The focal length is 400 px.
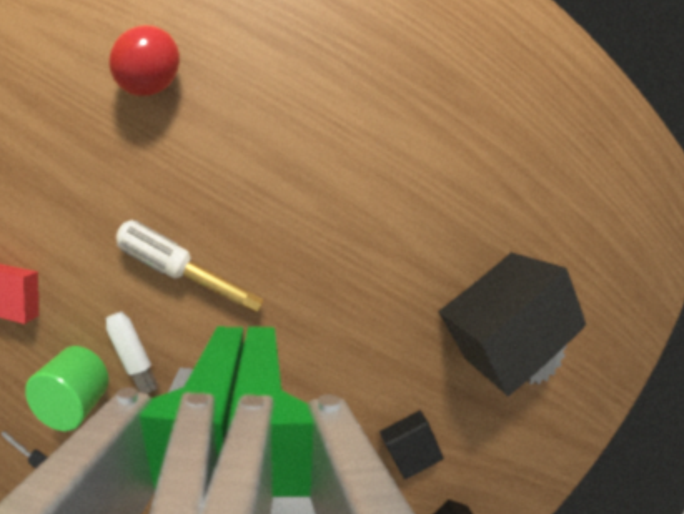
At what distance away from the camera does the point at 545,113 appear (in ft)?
0.81

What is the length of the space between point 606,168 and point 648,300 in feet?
0.46

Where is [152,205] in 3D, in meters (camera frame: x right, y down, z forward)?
(-0.110, -0.029, 0.210)

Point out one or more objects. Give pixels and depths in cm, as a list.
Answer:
- key (32, 456): 21.8 cm
- cylinder (67, 388): 17.4 cm
- plug (132, 351): 21.1 cm
- block (515, 320): 20.0 cm
- screwdriver (178, 261): 20.2 cm
- ball (143, 60): 16.1 cm

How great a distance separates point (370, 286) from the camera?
9.56 inches

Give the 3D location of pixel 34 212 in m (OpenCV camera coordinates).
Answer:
(-0.193, -0.024, 0.195)

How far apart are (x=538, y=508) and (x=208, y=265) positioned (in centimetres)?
39.5

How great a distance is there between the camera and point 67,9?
0.17 meters

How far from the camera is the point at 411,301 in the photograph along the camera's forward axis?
0.819 ft

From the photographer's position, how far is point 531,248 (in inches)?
10.29

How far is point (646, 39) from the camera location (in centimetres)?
128.6

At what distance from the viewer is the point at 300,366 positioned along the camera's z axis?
244 mm

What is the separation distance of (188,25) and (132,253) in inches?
5.53

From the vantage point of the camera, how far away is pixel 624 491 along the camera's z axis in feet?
5.85
